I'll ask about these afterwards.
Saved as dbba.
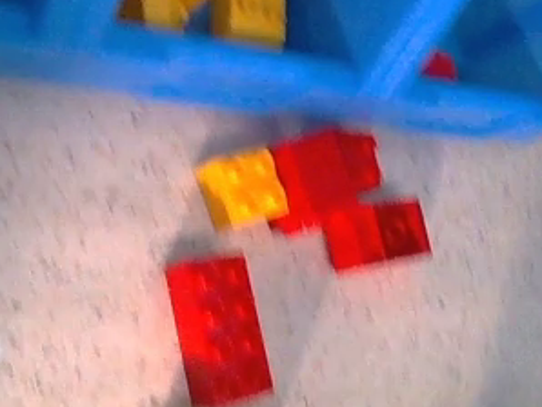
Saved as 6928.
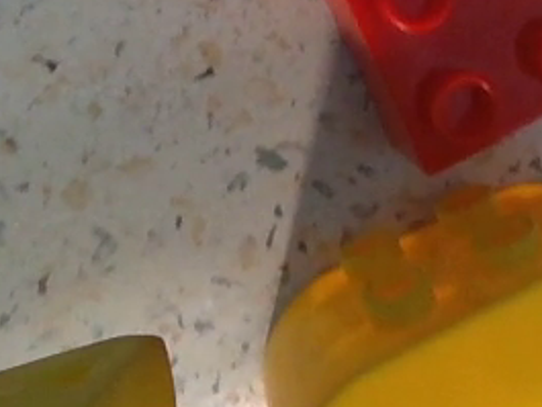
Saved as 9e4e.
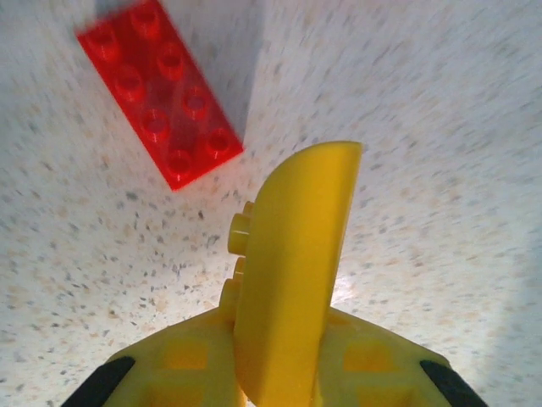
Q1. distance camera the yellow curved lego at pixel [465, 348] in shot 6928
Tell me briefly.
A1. About 9.8 centimetres from the camera.

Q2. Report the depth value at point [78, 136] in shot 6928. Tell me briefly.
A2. Maybe 11.8 centimetres.

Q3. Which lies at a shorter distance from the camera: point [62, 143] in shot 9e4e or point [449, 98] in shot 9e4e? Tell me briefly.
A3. Point [62, 143] in shot 9e4e, it seems.

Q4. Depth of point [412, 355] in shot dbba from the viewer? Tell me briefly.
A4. Looks like 39.3 centimetres.

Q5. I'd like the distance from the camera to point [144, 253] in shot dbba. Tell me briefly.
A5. 30.9 centimetres, roughly.

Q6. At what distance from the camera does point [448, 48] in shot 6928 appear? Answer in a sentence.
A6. It's roughly 9.9 centimetres from the lens.

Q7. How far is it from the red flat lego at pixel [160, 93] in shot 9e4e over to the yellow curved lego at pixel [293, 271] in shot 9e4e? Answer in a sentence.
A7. It's about 8.3 centimetres.

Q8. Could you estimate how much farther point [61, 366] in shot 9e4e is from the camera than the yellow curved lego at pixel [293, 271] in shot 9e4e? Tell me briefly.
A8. 7.3 centimetres more distance.

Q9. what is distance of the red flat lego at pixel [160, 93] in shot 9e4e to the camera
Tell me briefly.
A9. Around 11.5 centimetres.

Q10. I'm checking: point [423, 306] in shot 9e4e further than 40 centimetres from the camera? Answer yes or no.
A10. No

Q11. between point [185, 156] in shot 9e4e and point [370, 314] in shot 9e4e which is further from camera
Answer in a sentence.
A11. Point [370, 314] in shot 9e4e is farther.

